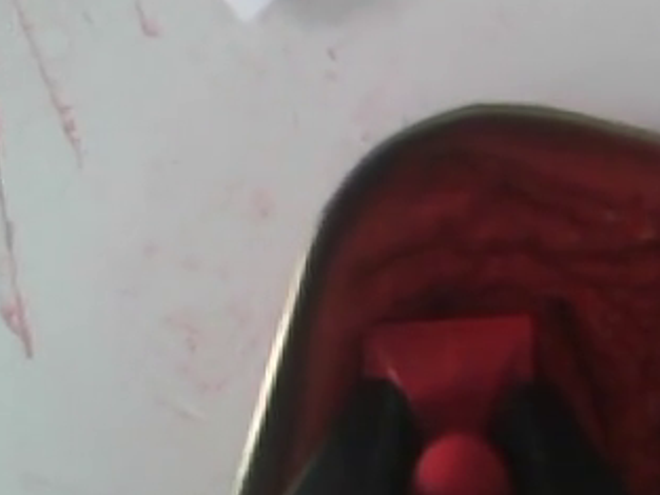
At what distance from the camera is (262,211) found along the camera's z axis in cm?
15.9

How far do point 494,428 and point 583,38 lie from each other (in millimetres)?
68

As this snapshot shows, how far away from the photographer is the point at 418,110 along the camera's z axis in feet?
0.508

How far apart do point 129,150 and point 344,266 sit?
45 millimetres

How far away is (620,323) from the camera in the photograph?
132mm

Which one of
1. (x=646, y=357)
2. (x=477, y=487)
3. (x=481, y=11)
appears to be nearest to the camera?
(x=477, y=487)

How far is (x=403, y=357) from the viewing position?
4.59 inches

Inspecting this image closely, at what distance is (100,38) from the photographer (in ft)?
0.536

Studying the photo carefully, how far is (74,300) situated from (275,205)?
3.4 cm

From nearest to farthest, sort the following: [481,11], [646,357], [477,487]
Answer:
[477,487], [646,357], [481,11]

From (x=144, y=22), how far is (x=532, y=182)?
66 mm

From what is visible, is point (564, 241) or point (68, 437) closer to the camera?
point (564, 241)

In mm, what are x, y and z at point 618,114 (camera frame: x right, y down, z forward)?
(43, -20, 150)

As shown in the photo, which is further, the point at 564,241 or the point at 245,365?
the point at 245,365

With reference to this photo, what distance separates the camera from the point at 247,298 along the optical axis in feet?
0.525

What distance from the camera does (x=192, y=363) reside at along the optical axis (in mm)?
162

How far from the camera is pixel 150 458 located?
164 millimetres

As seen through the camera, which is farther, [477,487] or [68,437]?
[68,437]

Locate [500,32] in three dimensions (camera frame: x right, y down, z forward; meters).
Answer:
(0.025, -0.032, 0.153)

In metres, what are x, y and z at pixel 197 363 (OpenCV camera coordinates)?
(-0.020, 0.018, 0.162)

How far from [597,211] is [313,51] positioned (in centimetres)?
5.2

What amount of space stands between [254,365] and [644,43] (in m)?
0.076

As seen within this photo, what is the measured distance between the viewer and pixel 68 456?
0.546ft
